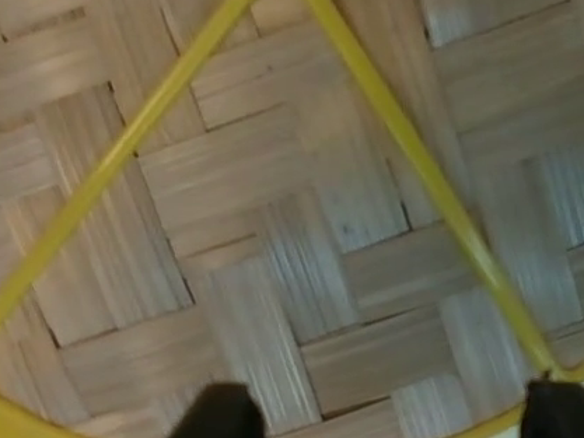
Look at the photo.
I'd like the distance from the camera to point (460, 403). (in millimetres)
Answer: Roughly 231 mm.
What's the camera depth reading for point (157, 158)? (in millimetres)
Answer: Roughly 224 mm.
Checking: how far is point (573, 344) from my camera right now? (in millimetres)
Answer: Roughly 231 mm.
Camera-to-point (423, 382) range? (in millimetres)
Answer: Roughly 230 mm.
